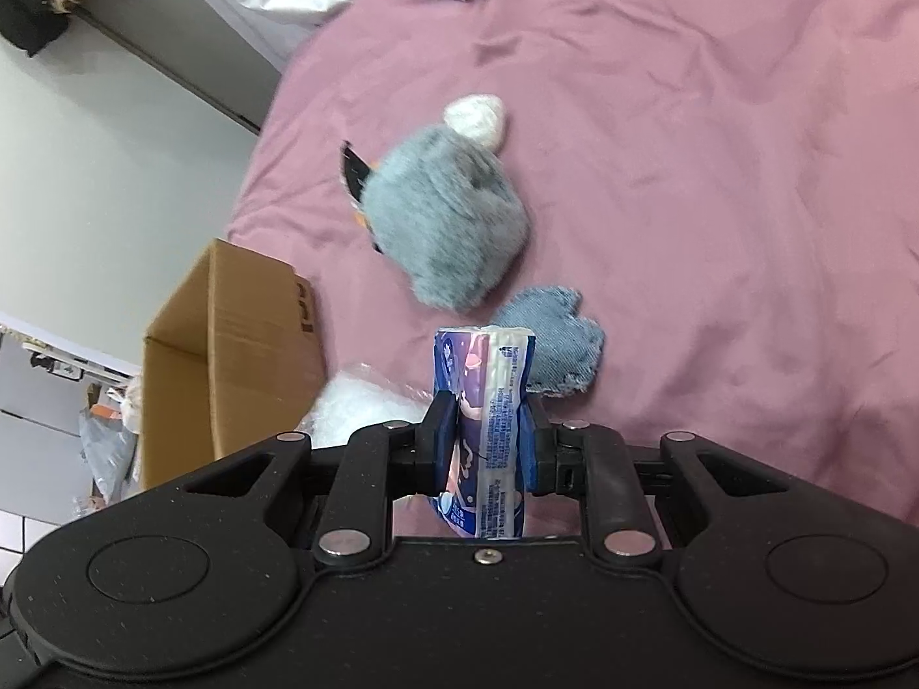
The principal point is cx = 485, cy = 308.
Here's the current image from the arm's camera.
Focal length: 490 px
Prompt: Estimate where the grey round plush is relative to the camera in 3D, returning x, y, z in centimetres with axes x forward, y left, z up.
Response: 21.3, 2.1, 3.6

